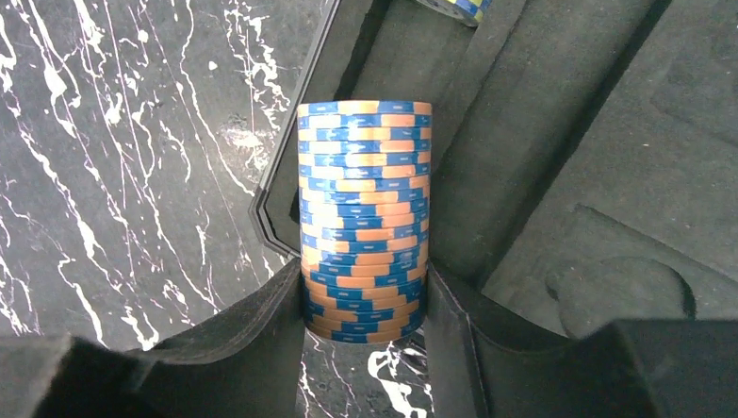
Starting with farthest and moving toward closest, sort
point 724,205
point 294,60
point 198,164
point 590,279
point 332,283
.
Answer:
point 198,164 > point 294,60 > point 590,279 > point 724,205 > point 332,283

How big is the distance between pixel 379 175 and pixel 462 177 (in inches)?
3.24

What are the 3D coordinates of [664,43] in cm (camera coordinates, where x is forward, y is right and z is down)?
(13.4, 9.8, -5.5)

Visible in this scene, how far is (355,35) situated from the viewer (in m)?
0.160

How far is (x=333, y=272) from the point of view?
0.115 metres

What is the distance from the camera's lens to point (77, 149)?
11.01 inches

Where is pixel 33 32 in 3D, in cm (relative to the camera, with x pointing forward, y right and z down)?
(26.3, -21.6, -11.4)

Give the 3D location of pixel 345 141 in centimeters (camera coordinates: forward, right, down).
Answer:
(10.4, -0.6, -1.7)

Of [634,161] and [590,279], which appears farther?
[590,279]

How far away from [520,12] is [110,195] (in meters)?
0.278

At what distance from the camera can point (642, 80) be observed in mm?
138

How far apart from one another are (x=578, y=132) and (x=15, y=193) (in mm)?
380

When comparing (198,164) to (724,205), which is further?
(198,164)

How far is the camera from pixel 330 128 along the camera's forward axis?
10.5 centimetres

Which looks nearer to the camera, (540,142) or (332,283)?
(332,283)

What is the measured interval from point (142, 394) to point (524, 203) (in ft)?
0.509

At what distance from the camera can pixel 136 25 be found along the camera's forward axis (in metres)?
0.242

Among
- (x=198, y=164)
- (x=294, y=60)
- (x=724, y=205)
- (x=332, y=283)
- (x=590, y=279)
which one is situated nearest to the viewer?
(x=332, y=283)

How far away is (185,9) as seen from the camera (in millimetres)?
231

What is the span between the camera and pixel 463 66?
0.155m

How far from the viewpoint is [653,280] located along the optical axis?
0.172m

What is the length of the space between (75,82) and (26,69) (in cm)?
4.1

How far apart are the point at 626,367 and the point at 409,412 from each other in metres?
0.260
